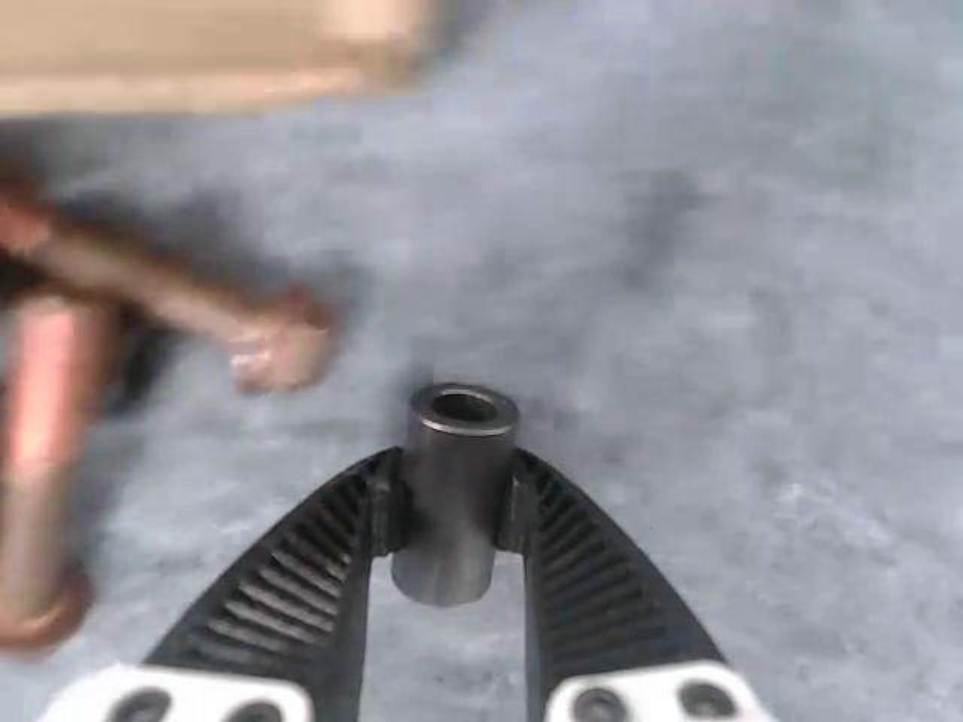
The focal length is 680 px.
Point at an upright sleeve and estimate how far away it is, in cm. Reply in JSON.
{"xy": [459, 436], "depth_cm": 10.7}
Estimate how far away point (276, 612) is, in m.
0.09
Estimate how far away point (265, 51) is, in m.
0.11
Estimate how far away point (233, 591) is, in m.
0.09
